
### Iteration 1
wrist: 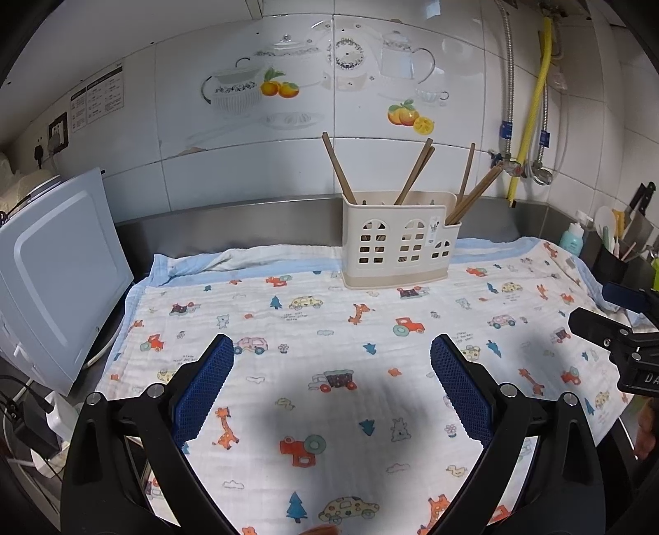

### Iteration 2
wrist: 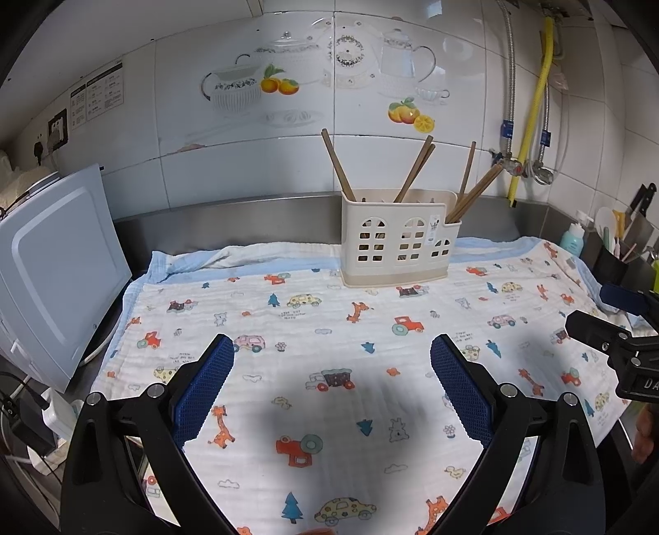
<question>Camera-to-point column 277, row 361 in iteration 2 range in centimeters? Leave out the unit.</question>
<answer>28.3</answer>
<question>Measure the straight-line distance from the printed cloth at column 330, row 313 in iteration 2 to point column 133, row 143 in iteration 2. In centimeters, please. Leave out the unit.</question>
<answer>48.8</answer>
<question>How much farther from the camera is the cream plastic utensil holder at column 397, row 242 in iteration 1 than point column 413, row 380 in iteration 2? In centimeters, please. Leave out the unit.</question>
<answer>10.8</answer>
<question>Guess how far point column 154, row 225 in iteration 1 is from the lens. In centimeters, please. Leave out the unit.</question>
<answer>40.9</answer>
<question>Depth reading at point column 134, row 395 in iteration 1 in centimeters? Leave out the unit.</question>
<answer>21.4</answer>
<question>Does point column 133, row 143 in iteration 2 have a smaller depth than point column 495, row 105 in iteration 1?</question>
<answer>yes</answer>
